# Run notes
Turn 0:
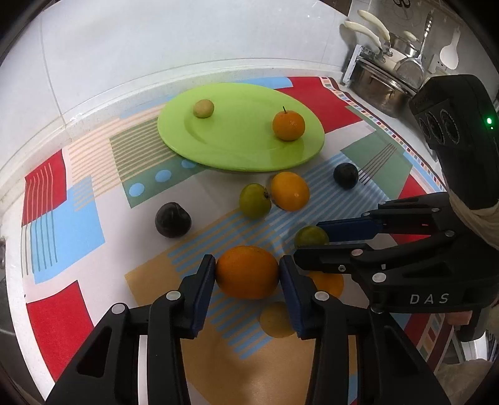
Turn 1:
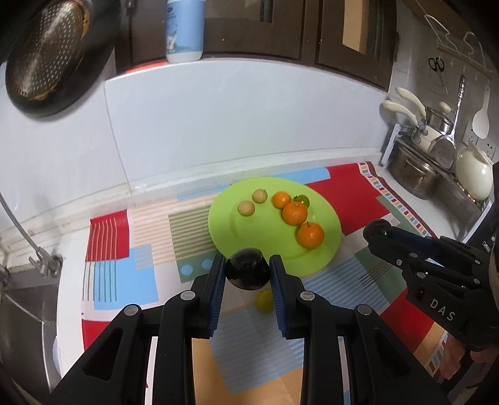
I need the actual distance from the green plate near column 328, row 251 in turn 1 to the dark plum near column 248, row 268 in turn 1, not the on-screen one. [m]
0.199
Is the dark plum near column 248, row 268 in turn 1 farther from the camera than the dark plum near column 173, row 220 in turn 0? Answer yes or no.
No
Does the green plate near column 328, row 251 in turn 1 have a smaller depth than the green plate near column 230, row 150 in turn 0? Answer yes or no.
No
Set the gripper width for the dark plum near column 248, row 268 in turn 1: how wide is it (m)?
0.025
